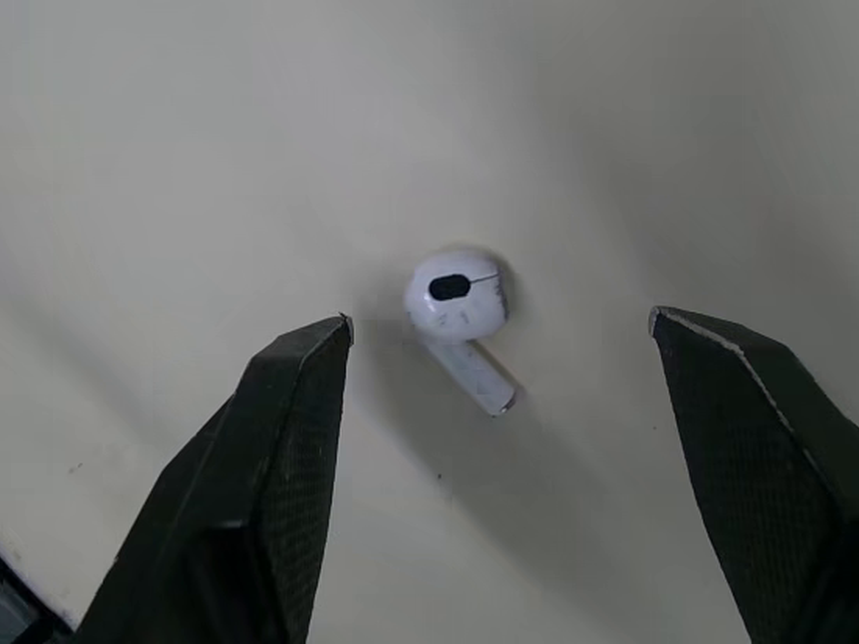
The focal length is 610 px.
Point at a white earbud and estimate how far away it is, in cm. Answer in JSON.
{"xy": [454, 300], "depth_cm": 10.3}
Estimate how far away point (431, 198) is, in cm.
10.6
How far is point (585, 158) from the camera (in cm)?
10.1
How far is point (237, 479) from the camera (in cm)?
6.2
